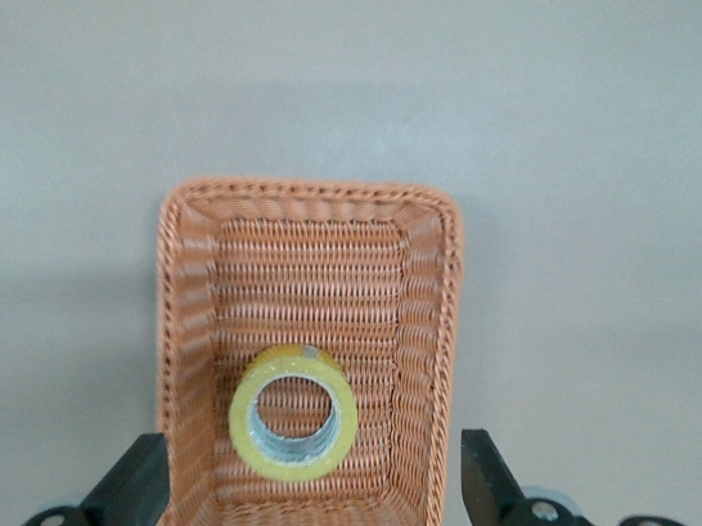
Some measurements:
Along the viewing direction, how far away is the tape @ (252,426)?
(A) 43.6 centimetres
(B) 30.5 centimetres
(A) 43.6 centimetres
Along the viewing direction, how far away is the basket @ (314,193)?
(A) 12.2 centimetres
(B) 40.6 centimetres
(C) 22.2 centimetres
(B) 40.6 centimetres
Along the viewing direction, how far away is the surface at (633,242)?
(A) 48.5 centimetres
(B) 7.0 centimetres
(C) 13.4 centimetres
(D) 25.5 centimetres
(A) 48.5 centimetres
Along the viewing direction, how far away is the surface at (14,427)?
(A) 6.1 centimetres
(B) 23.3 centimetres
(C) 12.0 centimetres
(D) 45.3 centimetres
(D) 45.3 centimetres
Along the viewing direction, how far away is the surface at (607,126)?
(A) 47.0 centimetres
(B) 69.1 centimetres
(A) 47.0 centimetres
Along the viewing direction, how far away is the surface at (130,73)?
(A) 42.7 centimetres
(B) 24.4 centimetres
(A) 42.7 centimetres
